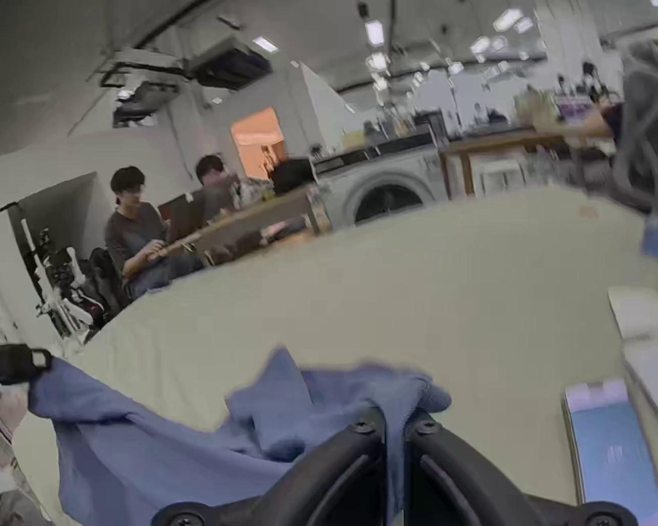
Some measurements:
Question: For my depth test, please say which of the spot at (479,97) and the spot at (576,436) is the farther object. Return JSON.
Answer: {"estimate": "spot at (479,97)"}

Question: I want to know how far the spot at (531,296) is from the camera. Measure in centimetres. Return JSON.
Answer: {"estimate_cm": 33.1}

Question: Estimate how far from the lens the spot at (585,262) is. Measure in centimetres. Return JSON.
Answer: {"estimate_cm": 34.2}

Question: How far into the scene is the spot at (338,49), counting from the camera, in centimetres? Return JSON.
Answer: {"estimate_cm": 612.4}

